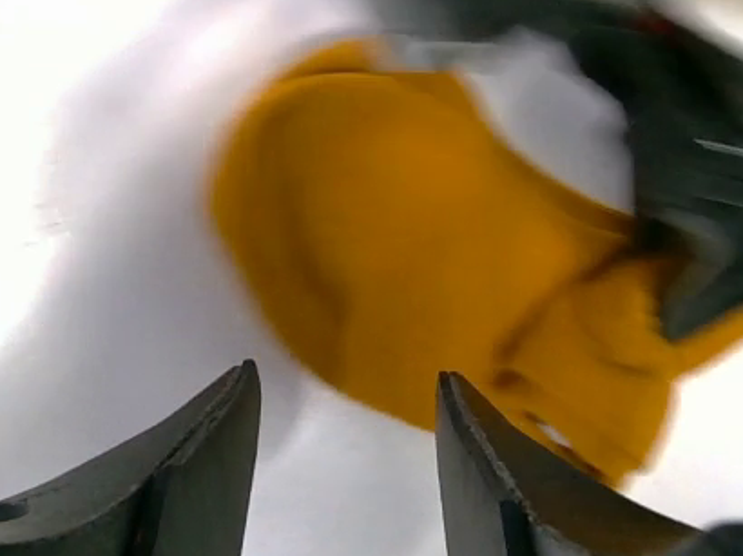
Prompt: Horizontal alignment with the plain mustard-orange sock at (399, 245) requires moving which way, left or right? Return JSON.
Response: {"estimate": "right"}

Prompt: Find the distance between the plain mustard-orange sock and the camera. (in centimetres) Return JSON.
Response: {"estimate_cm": 20.3}

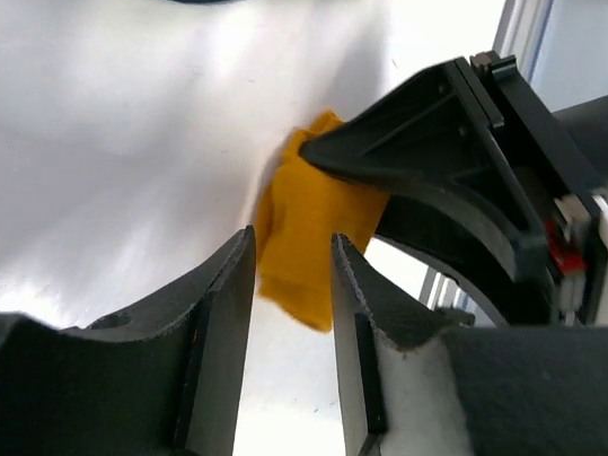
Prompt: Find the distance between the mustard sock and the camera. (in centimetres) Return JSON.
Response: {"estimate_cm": 19.5}

